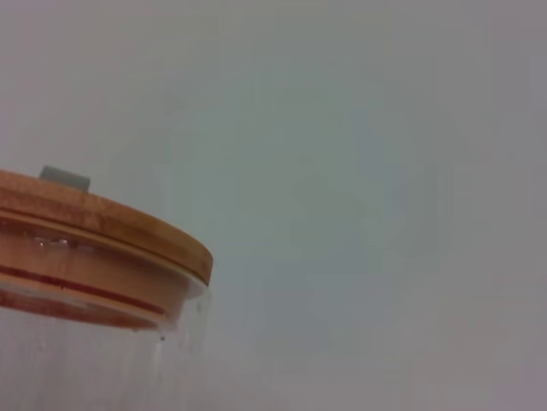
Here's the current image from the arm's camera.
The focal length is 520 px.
Q1. Could you estimate how much farther the spot at <204, 91> is from the camera than the spot at <23, 181>, in centimeters? Format: JSON
A1. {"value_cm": 25.5}

Q2. Could you estimate how far the spot at <305, 387> is from the camera, in centimeters? Format: JSON
A2. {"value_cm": 34.0}

Q3. How much distance separates the camera from the spot at <14, 157>, in centimeters? Format: JSON
A3. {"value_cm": 41.2}

Q4. distance camera the spot at <144, 272>
Report lengths in centimeters. Format: JSON
A4. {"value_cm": 19.7}

Q5. If you stretched a string from the spot at <144, 272> straight to the spot at <199, 340>, how long would it be, in centimeters? Format: JSON
A5. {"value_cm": 18.1}

